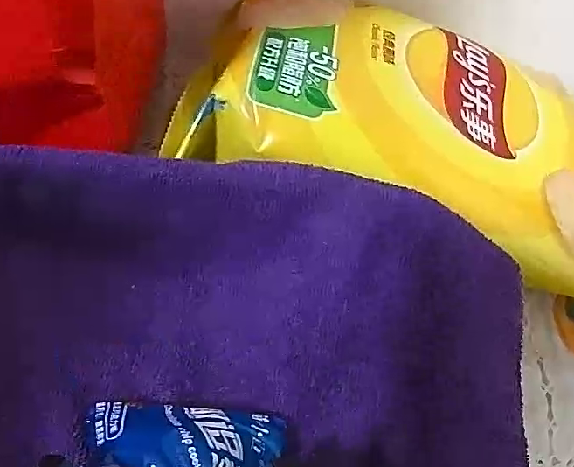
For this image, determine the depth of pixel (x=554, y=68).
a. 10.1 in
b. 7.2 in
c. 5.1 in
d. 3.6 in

a. 10.1 in

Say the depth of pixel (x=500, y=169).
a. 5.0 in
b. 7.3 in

b. 7.3 in

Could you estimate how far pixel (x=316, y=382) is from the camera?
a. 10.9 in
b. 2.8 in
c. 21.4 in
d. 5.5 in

d. 5.5 in

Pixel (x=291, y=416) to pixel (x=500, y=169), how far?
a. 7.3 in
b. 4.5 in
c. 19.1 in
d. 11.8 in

b. 4.5 in

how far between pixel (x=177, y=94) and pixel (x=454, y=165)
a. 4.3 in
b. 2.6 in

a. 4.3 in

